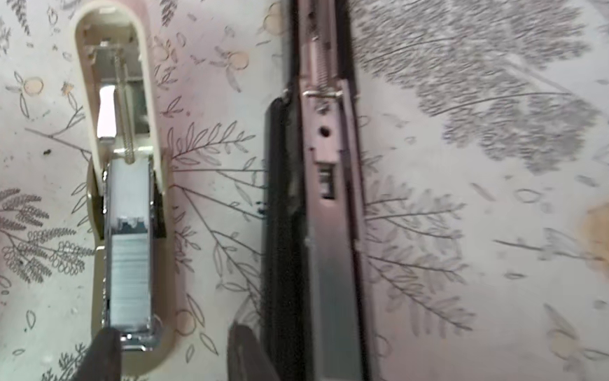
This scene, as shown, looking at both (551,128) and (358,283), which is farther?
(551,128)

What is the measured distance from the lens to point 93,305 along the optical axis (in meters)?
0.16

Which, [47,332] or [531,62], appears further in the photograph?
[531,62]

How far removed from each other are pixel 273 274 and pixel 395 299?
41 mm

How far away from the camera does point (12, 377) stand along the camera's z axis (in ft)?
0.49

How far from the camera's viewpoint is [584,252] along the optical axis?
0.20m

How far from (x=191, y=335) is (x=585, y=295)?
0.13m

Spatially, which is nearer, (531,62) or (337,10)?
(337,10)

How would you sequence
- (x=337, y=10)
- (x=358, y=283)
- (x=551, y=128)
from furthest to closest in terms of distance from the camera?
(x=551, y=128), (x=337, y=10), (x=358, y=283)

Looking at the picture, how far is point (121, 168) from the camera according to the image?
0.15 meters

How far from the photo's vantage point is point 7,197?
0.529 ft

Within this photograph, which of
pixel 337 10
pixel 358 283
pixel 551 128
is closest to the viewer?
pixel 358 283

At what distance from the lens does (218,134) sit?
18.3 centimetres

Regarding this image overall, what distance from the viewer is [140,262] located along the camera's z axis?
0.15m

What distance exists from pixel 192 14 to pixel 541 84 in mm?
142

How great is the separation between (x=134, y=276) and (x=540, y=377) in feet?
0.41

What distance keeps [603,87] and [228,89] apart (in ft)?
0.47

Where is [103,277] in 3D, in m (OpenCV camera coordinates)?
(-0.067, 0.028, 0.155)

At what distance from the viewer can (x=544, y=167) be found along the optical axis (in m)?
0.20

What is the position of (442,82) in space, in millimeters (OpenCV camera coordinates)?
(53, -42, 206)

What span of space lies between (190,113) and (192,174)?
0.96 inches

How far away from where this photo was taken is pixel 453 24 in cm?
21.5

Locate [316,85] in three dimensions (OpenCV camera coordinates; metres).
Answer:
(0.003, -0.034, 0.165)
